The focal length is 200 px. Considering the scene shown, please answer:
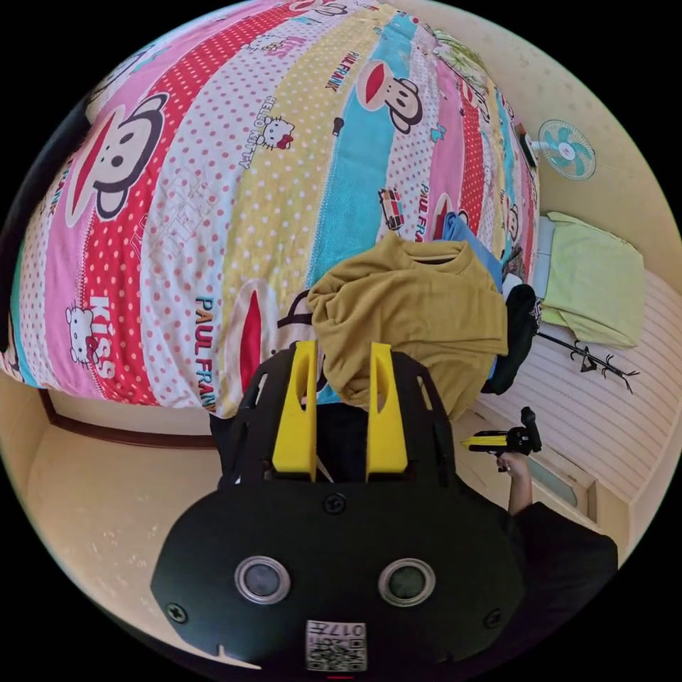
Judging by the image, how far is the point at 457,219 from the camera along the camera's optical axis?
1.097ft

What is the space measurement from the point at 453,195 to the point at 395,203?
0.682ft

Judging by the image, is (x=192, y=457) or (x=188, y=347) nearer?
(x=188, y=347)

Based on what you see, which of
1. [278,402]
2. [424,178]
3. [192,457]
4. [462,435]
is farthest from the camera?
[462,435]

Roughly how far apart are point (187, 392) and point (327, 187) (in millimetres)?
359

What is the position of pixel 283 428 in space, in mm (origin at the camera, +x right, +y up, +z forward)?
(-24, -31, 73)

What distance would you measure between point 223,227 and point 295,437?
259 mm

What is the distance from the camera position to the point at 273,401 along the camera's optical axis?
0.082 meters

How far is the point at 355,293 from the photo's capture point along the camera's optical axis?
0.905 feet

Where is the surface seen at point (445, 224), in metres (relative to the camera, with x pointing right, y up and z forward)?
(0.220, 0.270, 0.356)

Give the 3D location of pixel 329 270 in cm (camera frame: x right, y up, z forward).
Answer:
(-2.1, 11.7, 28.9)

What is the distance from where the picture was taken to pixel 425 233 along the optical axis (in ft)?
1.188

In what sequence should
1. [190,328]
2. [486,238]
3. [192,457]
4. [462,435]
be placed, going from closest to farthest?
[190,328]
[486,238]
[192,457]
[462,435]

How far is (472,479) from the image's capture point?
100.2cm

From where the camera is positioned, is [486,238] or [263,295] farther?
[486,238]

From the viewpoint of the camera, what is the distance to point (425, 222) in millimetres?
353

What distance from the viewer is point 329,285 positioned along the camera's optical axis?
0.287m

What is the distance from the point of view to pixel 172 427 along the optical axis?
0.782m

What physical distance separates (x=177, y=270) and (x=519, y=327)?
0.807 m

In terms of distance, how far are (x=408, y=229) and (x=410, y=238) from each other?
0.018 metres

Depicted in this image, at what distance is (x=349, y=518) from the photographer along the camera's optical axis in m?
0.043

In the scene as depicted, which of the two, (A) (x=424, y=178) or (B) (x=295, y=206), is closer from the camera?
(B) (x=295, y=206)
